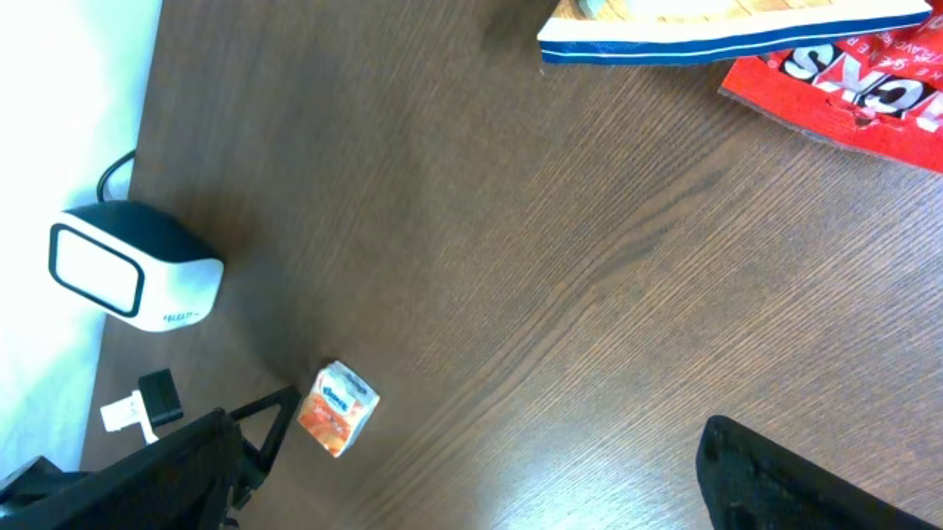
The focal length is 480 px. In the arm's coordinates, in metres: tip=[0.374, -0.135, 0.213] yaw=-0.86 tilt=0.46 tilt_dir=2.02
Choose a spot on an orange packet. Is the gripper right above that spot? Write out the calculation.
Orange packet: at (339, 405)
Where the gripper would land: (628, 218)
Offset right in the picture ≈ -0.226 m
Offset up in the picture ≈ -0.189 m
Picture right, in the arm's axes = (cos(yaw), sin(yaw)) = (cos(-0.86), sin(-0.86)) = (0.652, -0.758)
Picture up, in the arm's axes = (-sin(yaw), cos(yaw)) = (0.758, 0.652)
Move = offset right × picture right + offset up × picture up = -0.226 × (0.652, -0.758) + (-0.189) × (0.758, 0.652) = (-0.291, 0.048) m
New position = tip + move = (0.374, -0.135) + (-0.291, 0.048) = (0.083, -0.087) m
Length of the move = √((-0.291)² + 0.048²) = 0.295 m
Lined up (within 0.02 m)? 0.295 ≥ 0.02, so no
